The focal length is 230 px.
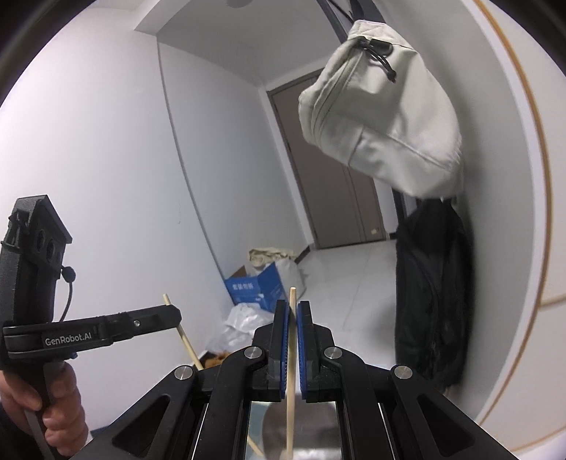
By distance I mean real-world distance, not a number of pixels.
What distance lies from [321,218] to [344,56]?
92.97 inches

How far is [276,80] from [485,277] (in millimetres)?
2707

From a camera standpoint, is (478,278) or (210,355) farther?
(210,355)

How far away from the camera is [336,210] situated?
2.418 meters

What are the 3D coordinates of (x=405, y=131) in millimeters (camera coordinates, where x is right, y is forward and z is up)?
(142, 221, 120)

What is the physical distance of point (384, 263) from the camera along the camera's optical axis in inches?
67.92

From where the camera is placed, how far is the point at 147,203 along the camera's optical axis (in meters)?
1.063

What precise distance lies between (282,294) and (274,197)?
104.1 cm

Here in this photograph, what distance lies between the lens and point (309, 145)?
7.597ft

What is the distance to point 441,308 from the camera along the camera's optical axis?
269 millimetres

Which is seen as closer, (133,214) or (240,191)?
(133,214)

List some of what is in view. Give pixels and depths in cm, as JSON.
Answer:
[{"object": "metal container", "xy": [309, 434], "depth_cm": 19.1}]

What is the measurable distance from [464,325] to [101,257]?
127.4 cm

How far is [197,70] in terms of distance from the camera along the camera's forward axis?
147.7 centimetres

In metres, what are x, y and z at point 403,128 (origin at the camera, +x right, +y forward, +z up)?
(0.140, 0.222, 0.124)

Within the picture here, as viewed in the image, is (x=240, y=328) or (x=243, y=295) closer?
(x=240, y=328)

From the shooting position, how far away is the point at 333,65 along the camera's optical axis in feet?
0.657

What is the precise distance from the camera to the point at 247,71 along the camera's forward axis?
2.089m
